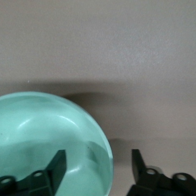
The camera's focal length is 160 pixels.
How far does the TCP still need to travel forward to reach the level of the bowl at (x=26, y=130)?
14 mm

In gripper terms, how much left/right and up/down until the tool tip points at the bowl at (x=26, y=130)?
left: 81 mm, up: 22 mm

